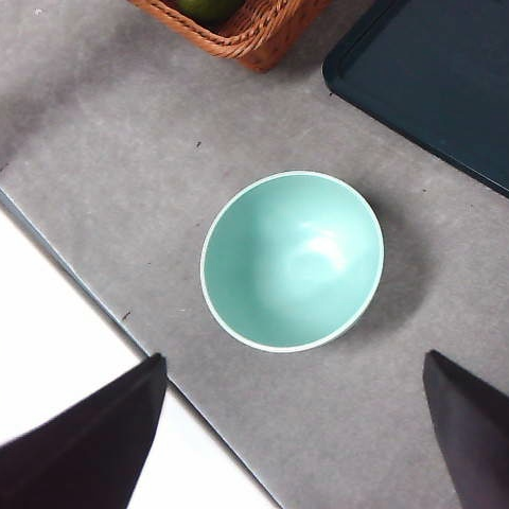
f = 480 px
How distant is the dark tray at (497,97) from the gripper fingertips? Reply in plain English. Close to 31.3 centimeters.
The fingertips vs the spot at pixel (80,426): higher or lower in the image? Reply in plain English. The fingertips are higher in the image.
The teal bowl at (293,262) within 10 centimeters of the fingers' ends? No.
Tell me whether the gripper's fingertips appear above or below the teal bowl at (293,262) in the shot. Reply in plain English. In the shot, the gripper's fingertips are below the teal bowl at (293,262).
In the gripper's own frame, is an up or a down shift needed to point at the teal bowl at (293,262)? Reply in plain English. Move the gripper down.
